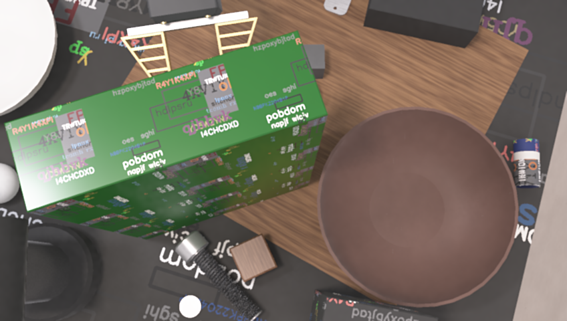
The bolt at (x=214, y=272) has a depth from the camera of 24.4 in.
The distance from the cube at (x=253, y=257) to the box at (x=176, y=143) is 11.0 in.
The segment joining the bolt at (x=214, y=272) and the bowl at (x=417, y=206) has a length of 8.9 in.
